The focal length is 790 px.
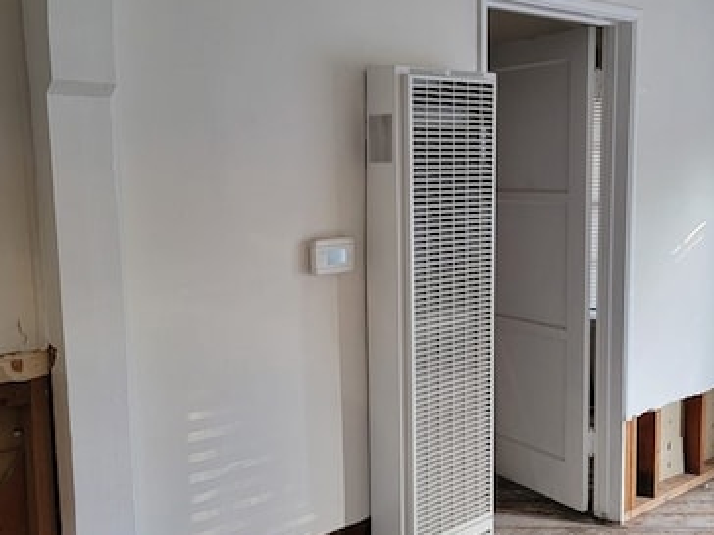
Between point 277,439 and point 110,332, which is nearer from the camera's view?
point 110,332

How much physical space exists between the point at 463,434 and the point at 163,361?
3.17ft

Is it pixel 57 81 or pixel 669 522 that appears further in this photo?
pixel 669 522

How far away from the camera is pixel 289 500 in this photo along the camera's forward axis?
2.27 metres

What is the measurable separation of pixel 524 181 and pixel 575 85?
504 mm

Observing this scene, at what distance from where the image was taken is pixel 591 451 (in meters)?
3.31

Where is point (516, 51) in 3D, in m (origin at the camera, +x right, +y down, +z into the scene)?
(0.72, -0.97, 3.51)

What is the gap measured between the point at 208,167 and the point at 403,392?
0.84 meters

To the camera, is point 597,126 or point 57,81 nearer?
point 57,81

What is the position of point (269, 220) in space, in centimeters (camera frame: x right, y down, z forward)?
(-23, -13, 216)

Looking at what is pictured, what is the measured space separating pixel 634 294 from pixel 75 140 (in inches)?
89.2

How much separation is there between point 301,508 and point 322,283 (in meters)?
0.66

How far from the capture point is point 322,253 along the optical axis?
2.24 m

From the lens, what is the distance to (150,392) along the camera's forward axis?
2.00 meters

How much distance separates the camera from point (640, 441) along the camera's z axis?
347 cm

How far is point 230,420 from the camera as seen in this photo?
2136 mm

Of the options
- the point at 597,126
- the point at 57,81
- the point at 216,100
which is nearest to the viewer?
the point at 57,81

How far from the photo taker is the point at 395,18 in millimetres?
2361

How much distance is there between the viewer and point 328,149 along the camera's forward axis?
2.26 meters

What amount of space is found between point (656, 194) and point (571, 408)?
98 centimetres

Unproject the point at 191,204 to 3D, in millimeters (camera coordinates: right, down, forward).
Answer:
(-413, -157, 2020)

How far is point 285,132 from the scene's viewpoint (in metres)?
2.17

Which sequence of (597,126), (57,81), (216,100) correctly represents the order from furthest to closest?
(597,126), (216,100), (57,81)
